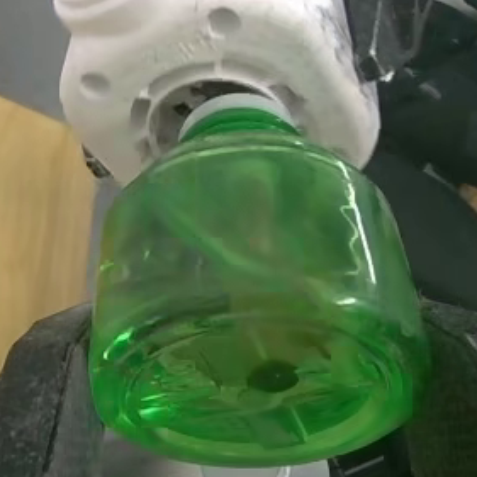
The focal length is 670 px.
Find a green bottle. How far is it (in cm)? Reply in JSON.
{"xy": [257, 340], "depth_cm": 7.5}
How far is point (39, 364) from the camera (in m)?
0.075
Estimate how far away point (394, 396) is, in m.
0.081
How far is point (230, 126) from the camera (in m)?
0.095
